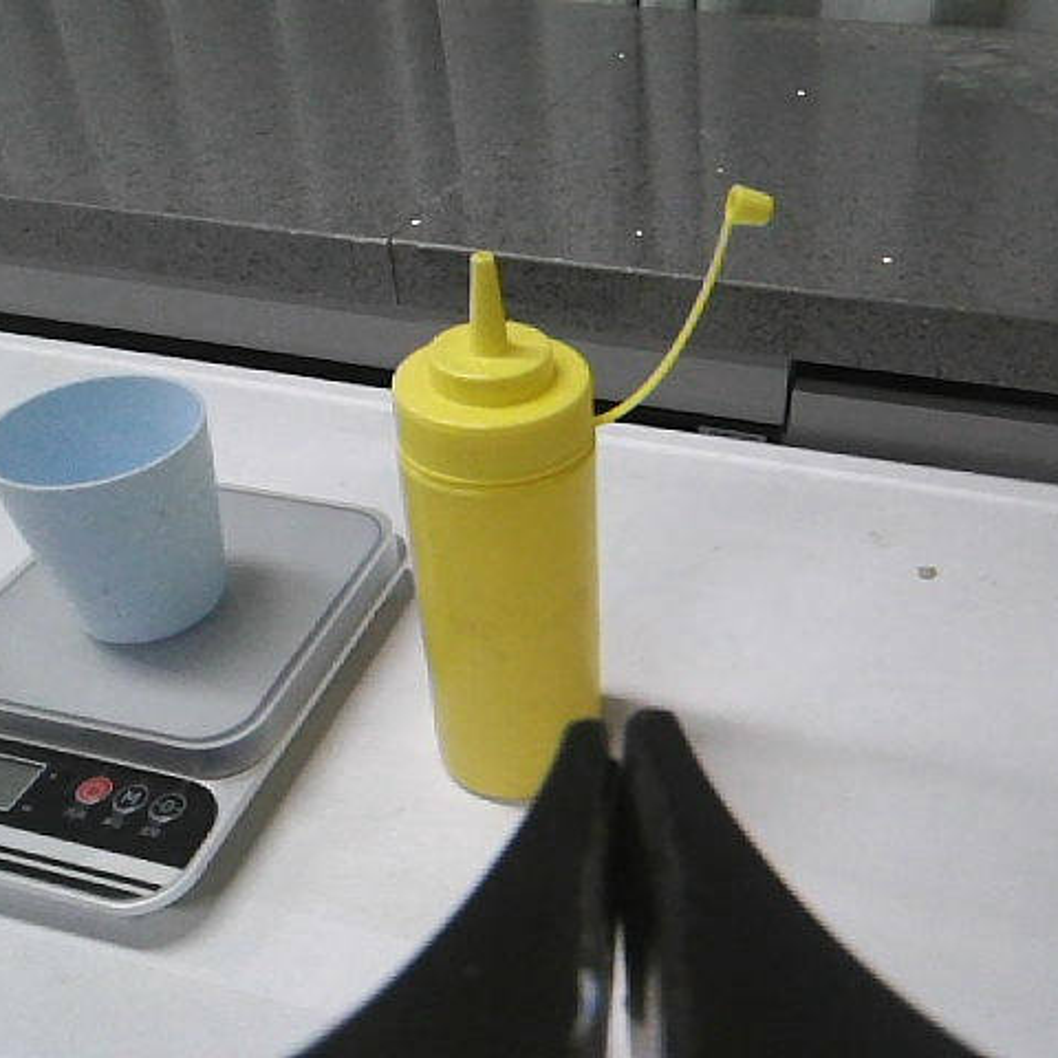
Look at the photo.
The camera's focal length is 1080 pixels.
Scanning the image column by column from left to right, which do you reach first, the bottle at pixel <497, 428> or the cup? the cup
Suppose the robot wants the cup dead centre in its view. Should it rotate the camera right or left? left
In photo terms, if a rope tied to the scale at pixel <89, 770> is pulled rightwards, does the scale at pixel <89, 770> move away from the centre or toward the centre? toward the centre
